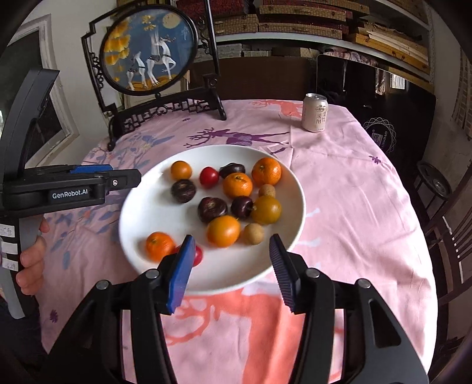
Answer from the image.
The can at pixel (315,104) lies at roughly 360 mm from the camera.
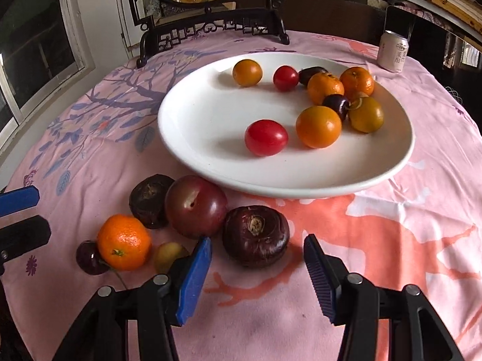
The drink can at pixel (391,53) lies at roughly 301 mm from the camera.
